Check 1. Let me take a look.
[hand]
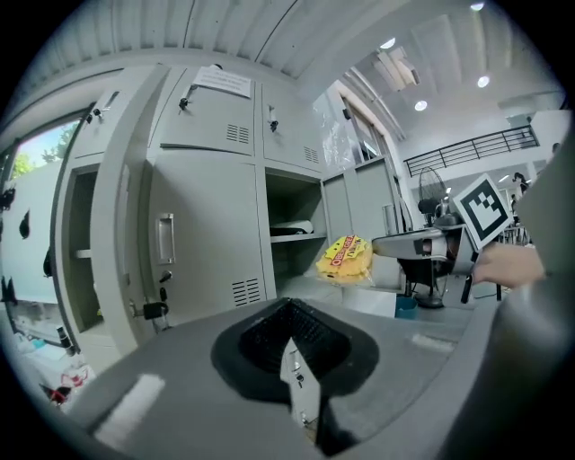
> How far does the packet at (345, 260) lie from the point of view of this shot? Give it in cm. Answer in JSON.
{"result_cm": 18.1}
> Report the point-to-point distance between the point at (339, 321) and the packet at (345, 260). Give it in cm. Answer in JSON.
{"result_cm": 12.5}
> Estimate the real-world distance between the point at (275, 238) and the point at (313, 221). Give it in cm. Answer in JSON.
{"result_cm": 25.8}
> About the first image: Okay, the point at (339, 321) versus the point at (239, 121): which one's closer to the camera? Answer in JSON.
{"result": "point at (339, 321)"}
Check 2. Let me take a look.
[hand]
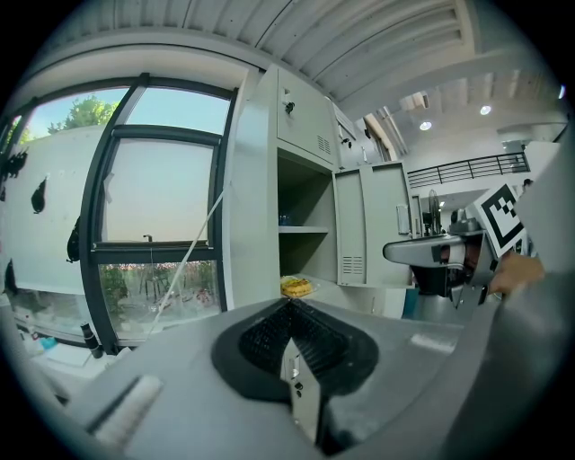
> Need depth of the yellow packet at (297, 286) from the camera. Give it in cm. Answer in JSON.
{"result_cm": 38.5}
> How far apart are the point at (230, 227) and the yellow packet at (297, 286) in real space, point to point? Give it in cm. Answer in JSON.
{"result_cm": 40.6}
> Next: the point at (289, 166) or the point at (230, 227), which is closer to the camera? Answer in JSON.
{"result": "point at (289, 166)"}
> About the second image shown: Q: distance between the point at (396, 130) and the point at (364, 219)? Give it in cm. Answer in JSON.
{"result_cm": 633.6}
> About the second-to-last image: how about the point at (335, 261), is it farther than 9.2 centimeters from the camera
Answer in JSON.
{"result": true}
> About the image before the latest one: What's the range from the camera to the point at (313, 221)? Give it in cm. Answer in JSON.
{"result_cm": 62.8}
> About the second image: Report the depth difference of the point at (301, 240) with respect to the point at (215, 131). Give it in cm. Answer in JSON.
{"result_cm": -23.0}
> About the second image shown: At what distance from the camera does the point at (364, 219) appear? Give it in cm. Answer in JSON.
{"result_cm": 41.2}
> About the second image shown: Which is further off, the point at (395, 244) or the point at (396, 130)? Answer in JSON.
{"result": "point at (396, 130)"}
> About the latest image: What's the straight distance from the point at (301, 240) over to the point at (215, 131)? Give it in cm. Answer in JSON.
{"result_cm": 108.7}
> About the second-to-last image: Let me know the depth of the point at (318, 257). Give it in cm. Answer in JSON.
{"result_cm": 62.2}
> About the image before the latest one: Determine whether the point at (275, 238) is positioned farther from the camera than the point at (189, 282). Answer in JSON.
{"result": true}
